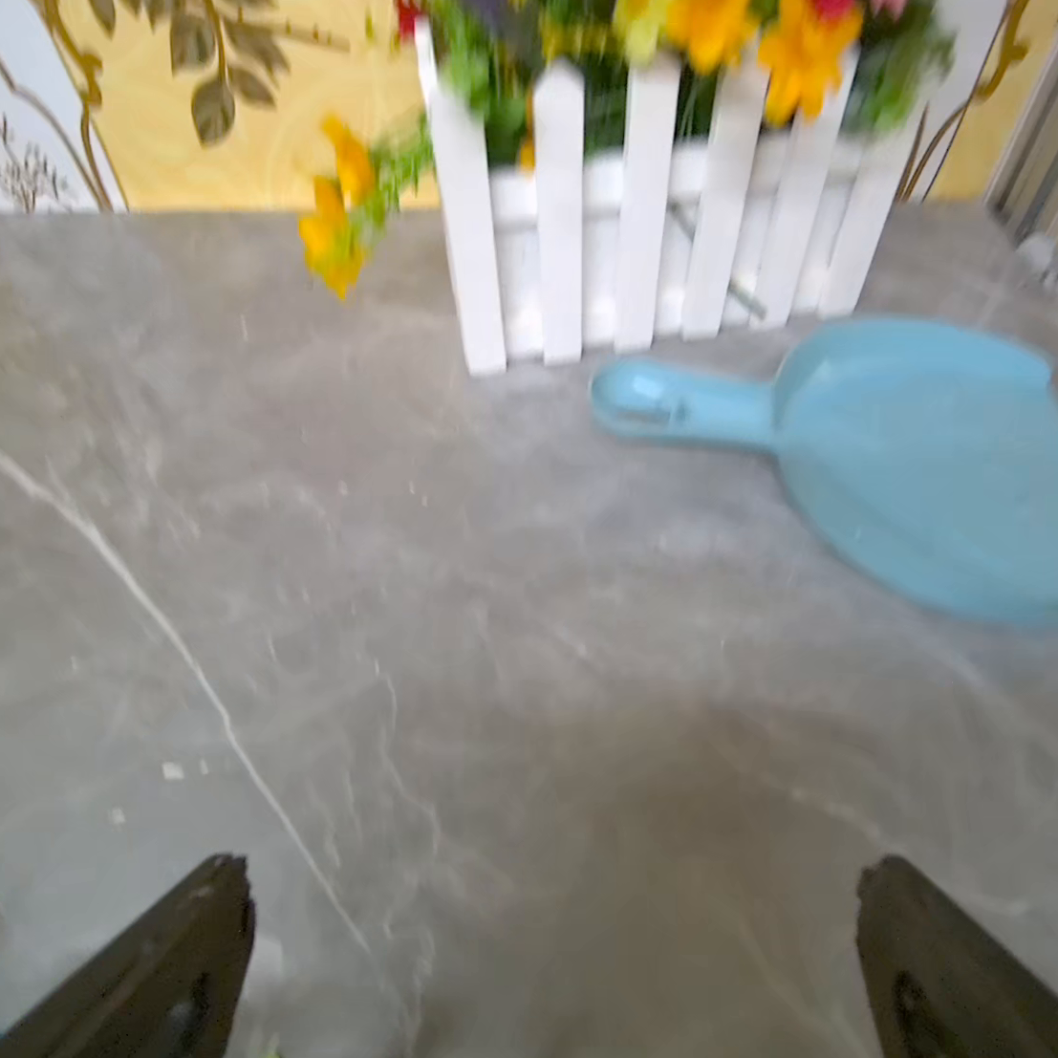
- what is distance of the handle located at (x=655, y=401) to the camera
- around 253 mm
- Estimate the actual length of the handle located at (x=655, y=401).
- around 71 mm
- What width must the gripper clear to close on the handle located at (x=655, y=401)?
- around 27 mm
